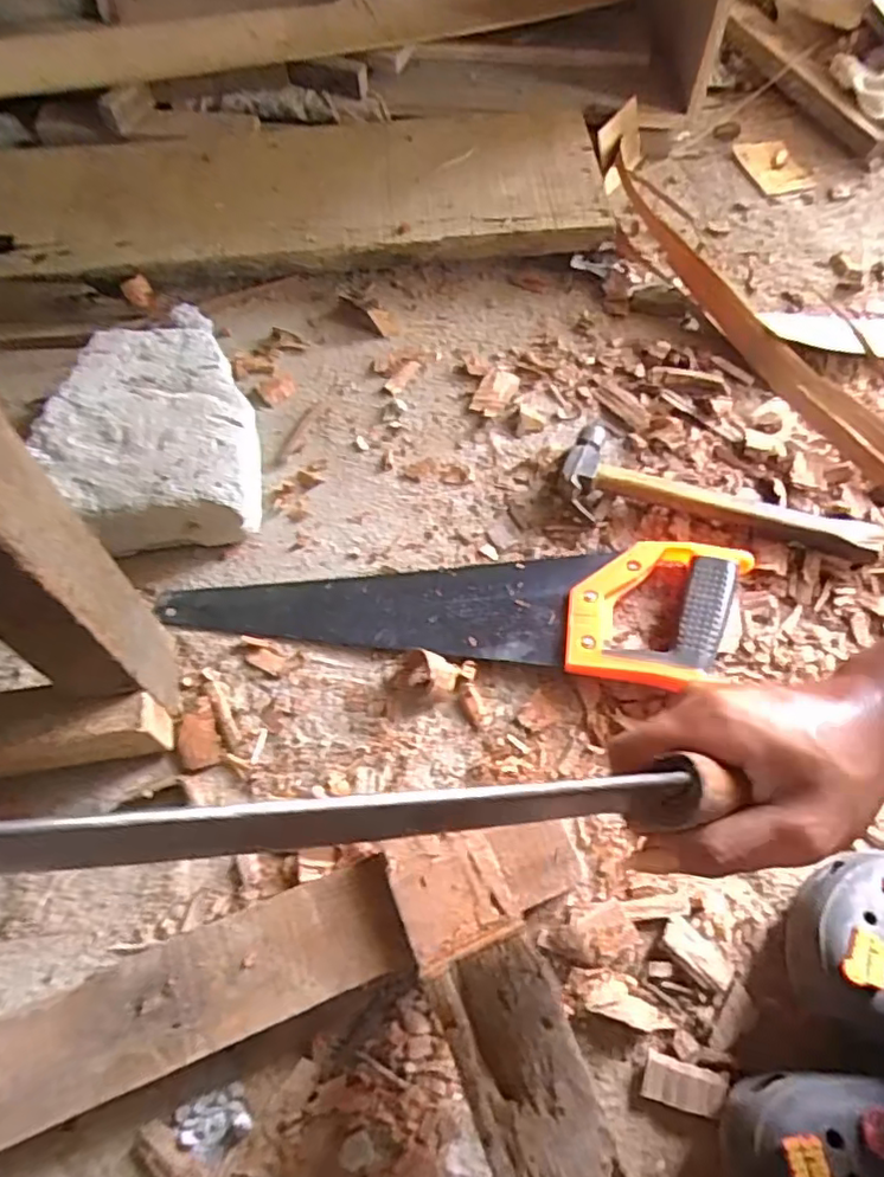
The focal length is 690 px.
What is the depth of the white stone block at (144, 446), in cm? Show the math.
Opposite edges: (177, 305), (176, 548)
Actual span ≈ 20.3 cm
Span in the image = √((177 - 176)² + (548 - 305)²) = 243 px
Distance = focal length × actual span / span in the image = 690 × 20.3 / 243 = 57.6 cm
